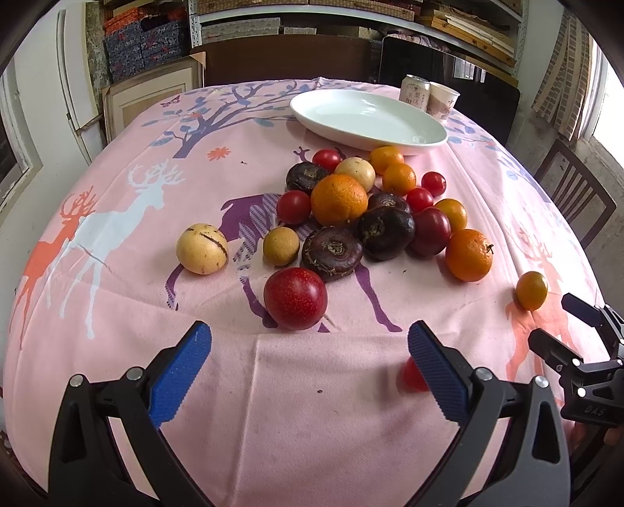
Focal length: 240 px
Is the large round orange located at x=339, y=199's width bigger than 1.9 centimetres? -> yes
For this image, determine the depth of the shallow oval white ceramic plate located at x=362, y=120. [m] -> 0.352 metres
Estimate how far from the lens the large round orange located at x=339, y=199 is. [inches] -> 6.9 inches
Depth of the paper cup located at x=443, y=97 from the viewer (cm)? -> 36.3 centimetres
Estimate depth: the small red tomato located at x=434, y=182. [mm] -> 231 millimetres
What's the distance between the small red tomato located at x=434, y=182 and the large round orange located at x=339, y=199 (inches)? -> 5.3 inches
